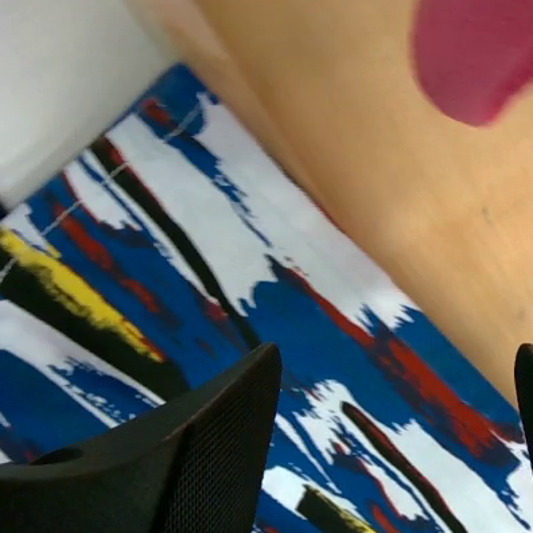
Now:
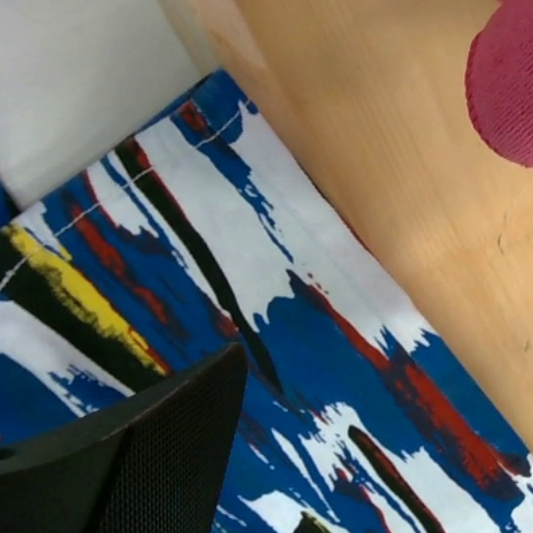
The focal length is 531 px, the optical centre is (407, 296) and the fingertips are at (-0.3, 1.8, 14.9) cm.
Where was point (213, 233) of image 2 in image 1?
[191, 223]
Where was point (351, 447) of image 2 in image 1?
[346, 422]
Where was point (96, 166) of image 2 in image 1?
[73, 165]
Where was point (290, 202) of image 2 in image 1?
[261, 189]
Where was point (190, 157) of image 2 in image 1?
[160, 150]
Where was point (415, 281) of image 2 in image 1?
[400, 257]
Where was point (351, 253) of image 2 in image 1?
[327, 235]
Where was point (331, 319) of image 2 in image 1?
[313, 300]
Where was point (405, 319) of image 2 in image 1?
[385, 297]
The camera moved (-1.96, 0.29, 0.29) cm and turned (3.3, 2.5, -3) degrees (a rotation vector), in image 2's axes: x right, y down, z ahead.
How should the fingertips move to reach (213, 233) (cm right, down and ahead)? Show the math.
Same point in image 1: (191, 223)
Lens distortion: small
Corrected for the turn = (191, 223) rotated by (-3.3, -2.5, 3) degrees = (169, 241)
Disparity in x = 169 - 213 = -44 px
Pixels from centre = 169 - 407 = -238 px
Depth = (focal length * move right - pixels from centre * move ahead) / disparity = (531 * (-1.96) - (-238) * 0.29) / (-44) = (-1040.76 - (-69.02)) / (-44) = -971.74 / (-44) = 22.1 cm
Right of the camera = (x - centre x) * depth / focal length = (213 - 407) * 22.1 / 531 = -8.1 cm
Down from the camera = (y - centre y) * depth / focal length = (233 - 296) * 22.1 / 531 = -2.6 cm
From the fingertips = (right, down, depth) - fingertips = (-8.1, -2.6, 22.1) - (-0.3, 1.8, 14.9) = (-7.8, -4.4, 7.2) cm
Between the fingers? no
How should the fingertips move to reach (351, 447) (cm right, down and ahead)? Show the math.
Same point in image 1: (346, 422)
Lens distortion: small
Corrected for the turn = (346, 422) rotated by (-3.3, -2.5, 3) degrees = (314, 452)
Disparity in x = 314 - 351 = -37 px
Pixels from centre = 314 - 407 = -93 px
Depth = (focal length * move right - pixels from centre * move ahead) / disparity = (531 * (-1.96) - (-93) * 0.29) / (-37) = (-1040.76 - (-26.97)) / (-37) = -1013.79 / (-37) = 27.4 cm
Right of the camera = (x - centre x) * depth / focal length = (351 - 407) * 27.4 / 531 = -2.9 cm
Down from the camera = (y - centre y) * depth / focal length = (447 - 296) * 27.4 / 531 = 7.8 cm
From the fingertips = (right, down, depth) - fingertips = (-2.9, 7.8, 27.4) - (-0.3, 1.8, 14.9) = (-2.6, 6.0, 12.5) cm
Between the fingers? no
